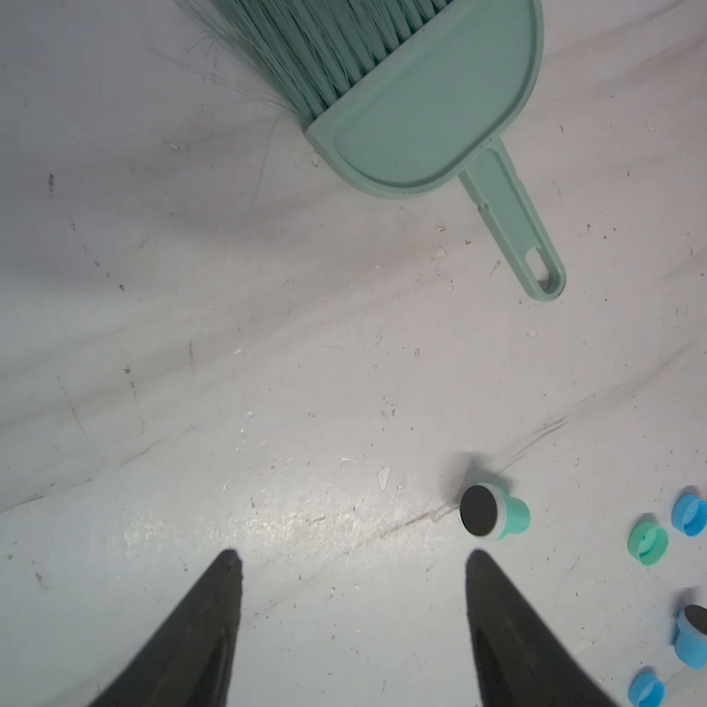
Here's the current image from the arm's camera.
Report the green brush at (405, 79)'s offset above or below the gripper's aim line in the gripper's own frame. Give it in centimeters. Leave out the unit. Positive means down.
-10.7
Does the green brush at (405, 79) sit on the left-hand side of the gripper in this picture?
nope
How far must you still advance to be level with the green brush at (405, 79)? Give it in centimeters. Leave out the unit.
13.2
